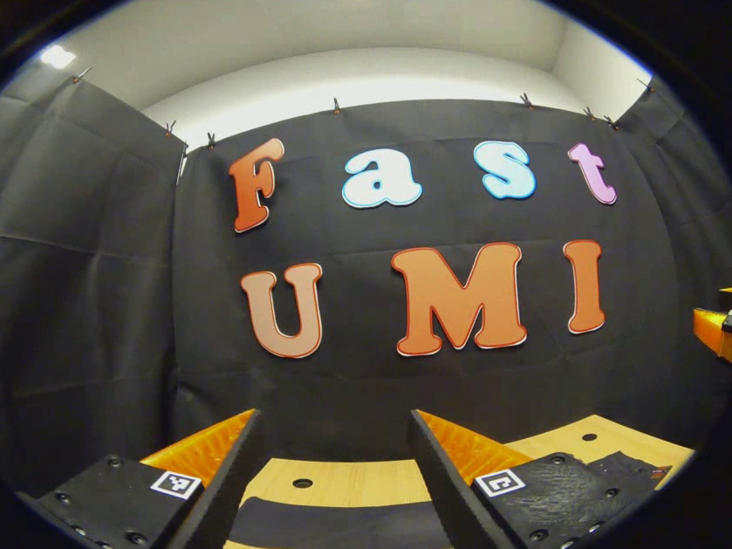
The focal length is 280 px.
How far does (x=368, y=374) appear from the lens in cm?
66.0

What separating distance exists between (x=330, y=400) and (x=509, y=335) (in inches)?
19.57

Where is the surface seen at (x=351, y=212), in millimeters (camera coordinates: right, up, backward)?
(-36, 184, -712)

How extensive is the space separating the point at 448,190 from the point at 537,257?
292 mm

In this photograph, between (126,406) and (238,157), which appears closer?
(126,406)

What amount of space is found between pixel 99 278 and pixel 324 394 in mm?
749

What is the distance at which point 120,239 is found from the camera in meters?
0.609

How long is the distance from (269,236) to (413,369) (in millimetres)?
566

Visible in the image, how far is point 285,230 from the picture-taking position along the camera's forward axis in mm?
749

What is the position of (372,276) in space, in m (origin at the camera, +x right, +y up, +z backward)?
(0.015, -0.005, -0.682)

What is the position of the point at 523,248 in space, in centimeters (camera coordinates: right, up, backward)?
(39.3, 8.0, -61.8)

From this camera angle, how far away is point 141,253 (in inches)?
27.47

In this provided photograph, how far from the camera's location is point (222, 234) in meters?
0.796

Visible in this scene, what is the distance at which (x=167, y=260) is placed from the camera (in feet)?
2.667

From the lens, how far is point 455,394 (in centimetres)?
62.0

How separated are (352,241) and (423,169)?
292 millimetres

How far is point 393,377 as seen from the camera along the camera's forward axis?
2.127 ft

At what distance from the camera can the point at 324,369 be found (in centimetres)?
68.1

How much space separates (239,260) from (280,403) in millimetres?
496
